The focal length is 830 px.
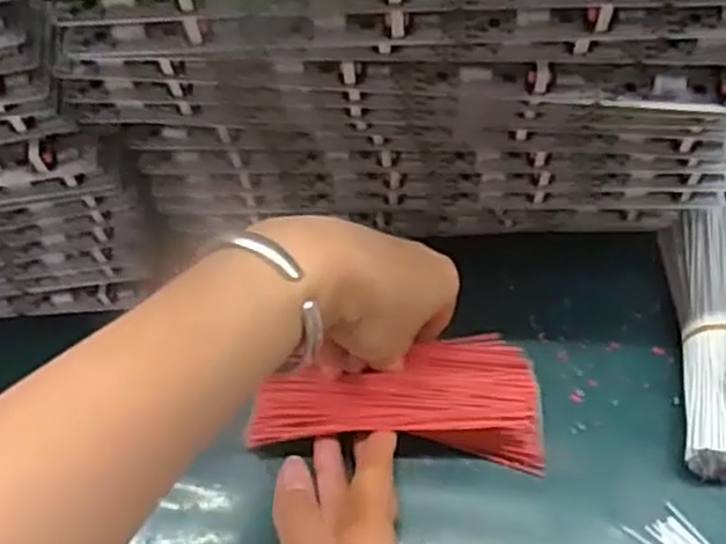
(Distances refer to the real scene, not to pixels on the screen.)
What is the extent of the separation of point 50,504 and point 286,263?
0.385 feet

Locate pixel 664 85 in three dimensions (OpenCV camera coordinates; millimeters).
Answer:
(118, -73, 322)

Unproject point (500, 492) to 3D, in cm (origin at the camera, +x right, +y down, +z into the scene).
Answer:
(7.2, 11.6, 43.4)

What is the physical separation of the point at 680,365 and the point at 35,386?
13.19 inches

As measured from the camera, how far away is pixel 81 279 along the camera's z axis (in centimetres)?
47.7

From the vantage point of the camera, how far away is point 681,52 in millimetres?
320

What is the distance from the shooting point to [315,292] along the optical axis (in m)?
0.32

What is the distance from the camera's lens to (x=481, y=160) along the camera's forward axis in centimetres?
41.6

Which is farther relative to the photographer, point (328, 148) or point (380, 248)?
point (328, 148)

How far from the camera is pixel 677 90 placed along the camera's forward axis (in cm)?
32.2

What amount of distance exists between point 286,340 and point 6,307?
26.7cm

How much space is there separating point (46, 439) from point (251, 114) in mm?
171

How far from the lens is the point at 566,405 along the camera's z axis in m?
0.45

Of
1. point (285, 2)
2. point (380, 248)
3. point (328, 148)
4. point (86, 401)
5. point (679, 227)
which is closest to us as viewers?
point (86, 401)

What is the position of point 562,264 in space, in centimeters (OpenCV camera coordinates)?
(11.8, -0.4, 49.1)

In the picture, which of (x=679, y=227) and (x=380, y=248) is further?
(x=679, y=227)

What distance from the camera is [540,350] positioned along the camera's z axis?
0.47m

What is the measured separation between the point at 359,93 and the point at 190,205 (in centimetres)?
14.3

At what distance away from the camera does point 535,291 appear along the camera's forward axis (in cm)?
48.8

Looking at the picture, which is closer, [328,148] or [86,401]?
[86,401]

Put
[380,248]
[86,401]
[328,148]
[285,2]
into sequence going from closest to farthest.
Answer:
[86,401] → [285,2] → [380,248] → [328,148]

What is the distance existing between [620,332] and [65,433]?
32.0 centimetres

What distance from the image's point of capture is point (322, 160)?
0.42m
